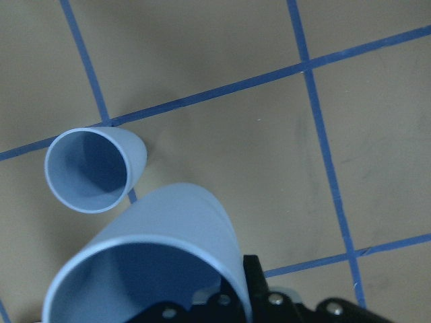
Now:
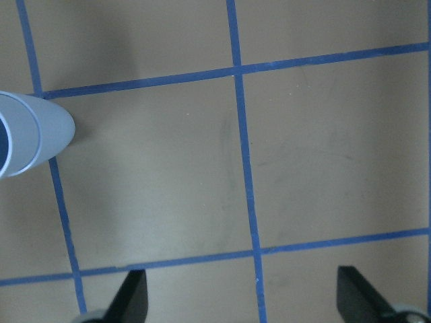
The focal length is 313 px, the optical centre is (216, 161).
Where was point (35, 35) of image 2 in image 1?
[97, 65]
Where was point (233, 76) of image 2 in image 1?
[302, 72]
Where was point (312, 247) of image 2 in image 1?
[412, 243]
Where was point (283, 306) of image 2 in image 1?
[387, 310]
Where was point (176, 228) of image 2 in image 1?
[260, 240]
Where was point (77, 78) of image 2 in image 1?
[143, 101]
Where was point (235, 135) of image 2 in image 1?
[312, 134]
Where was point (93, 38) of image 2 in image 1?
[153, 58]
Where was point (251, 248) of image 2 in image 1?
[345, 252]
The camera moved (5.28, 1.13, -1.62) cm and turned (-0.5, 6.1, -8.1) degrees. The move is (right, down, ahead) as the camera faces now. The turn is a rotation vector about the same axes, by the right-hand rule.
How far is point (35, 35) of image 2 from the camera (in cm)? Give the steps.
Match in image 1: (97, 65)
Lens distortion: small
With the camera's turn undone = (97, 65) rotated by (0.5, -6.1, 8.1) degrees = (73, 39)
Shift in x = 73 - 35 = 38 px
Pixels from centre = 73 - 216 = -143 px
Depth = (focal length * move right - pixels from centre * move ahead) / shift = (313 * 5.28 - (-143) * (-1.62)) / 38 = (1652.64 - 231.66) / 38 = 1420.98 / 38 = 37.4 cm
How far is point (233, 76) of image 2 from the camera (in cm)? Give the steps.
Match in image 1: (302, 72)
Lens distortion: small
With the camera's turn undone = (302, 72) rotated by (0.5, -6.1, 8.1) degrees = (279, 82)
Shift in x = 279 - 233 = 46 px
Pixels from centre = 279 - 216 = 63 px
Depth = (focal length * move right - pixels from centre * move ahead) / shift = (313 * 5.28 - 63 * (-1.62)) / 46 = (1652.64 - (-102.06)) / 46 = 1754.7 / 46 = 38.1 cm
